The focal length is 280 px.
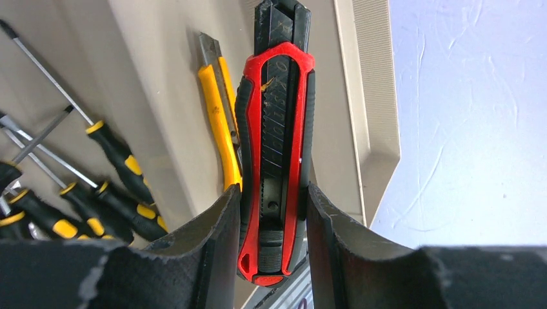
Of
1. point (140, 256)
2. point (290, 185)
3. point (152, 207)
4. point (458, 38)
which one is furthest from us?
point (458, 38)

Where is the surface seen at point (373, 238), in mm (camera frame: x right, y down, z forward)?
(27, 23, 78)

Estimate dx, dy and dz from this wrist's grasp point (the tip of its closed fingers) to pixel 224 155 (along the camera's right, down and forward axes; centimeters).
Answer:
(-4.4, -1.9, 9.1)

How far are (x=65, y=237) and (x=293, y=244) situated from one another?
0.21m

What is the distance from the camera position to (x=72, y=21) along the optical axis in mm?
154

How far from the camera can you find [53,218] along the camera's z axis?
0.23m

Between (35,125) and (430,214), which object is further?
(430,214)

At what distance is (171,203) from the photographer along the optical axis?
0.19 meters

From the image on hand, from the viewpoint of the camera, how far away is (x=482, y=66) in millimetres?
451

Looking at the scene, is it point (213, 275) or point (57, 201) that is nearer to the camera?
point (213, 275)

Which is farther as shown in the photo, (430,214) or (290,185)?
(430,214)

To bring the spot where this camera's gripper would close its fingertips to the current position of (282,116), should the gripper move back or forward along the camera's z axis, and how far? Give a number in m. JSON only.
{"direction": "back", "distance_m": 0.027}

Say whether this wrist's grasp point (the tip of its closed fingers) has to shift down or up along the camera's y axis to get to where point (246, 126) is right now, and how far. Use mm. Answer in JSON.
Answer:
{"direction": "up", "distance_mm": 31}

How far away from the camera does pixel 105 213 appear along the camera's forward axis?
267 millimetres

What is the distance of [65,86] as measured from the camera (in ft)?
0.83

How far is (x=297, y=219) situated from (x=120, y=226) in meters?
0.22

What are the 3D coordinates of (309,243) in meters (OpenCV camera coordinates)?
(0.013, 0.038, 0.121)

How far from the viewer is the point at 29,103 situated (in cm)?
23.2

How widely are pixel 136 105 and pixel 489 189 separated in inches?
22.06

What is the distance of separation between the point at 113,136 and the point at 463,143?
0.53 meters

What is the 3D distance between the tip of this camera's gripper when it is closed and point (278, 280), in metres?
0.05

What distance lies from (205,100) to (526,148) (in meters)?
0.51

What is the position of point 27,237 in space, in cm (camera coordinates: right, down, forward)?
(-20.1, 6.5, 22.2)

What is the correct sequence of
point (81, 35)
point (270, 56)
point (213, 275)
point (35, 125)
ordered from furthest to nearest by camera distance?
point (35, 125)
point (81, 35)
point (270, 56)
point (213, 275)

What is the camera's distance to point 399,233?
0.59 meters

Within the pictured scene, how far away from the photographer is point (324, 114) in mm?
236

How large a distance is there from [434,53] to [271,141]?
1.587 ft
